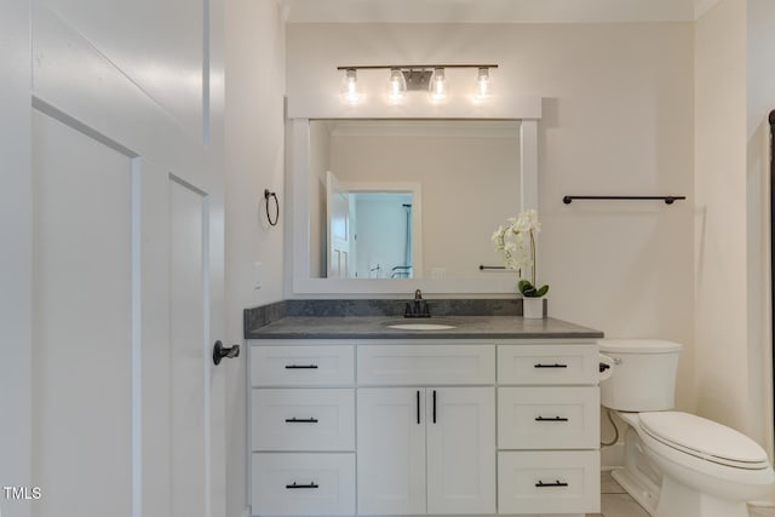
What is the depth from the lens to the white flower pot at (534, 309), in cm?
220.9
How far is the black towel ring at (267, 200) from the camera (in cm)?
205.5
